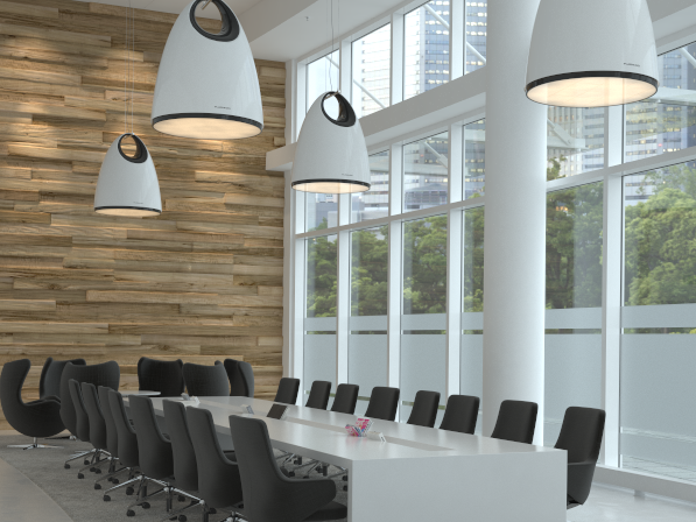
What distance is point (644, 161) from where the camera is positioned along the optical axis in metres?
9.91

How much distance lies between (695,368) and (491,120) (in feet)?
11.4

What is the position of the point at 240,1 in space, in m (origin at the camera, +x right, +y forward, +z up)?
(-1.66, 16.59, 4.03)

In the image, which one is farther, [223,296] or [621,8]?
[223,296]

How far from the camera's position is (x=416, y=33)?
14.7 meters

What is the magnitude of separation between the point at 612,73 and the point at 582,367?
504 centimetres

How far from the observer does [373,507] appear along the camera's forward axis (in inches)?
231

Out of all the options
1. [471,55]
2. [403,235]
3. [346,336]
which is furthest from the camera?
[346,336]

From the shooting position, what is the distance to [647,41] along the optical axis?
21.8 feet

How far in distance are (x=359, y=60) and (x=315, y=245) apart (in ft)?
10.1

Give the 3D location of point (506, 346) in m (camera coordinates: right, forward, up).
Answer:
(1.67, 10.79, -0.90)

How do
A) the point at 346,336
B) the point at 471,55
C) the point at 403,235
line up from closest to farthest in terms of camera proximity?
1. the point at 471,55
2. the point at 403,235
3. the point at 346,336

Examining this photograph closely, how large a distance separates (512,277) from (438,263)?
3.04 meters

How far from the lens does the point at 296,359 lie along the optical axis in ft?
56.9

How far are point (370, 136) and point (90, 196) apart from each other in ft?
15.8

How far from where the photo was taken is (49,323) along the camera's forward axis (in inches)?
637

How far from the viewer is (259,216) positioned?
17594mm

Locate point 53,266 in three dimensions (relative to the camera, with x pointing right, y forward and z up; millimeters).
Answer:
(-4580, 16290, -95)

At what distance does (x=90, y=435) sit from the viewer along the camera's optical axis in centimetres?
1038

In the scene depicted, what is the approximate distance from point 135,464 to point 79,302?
8.08 meters

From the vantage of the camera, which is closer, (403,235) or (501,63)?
(501,63)

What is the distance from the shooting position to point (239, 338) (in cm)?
1733

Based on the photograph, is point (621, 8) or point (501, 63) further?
point (501, 63)
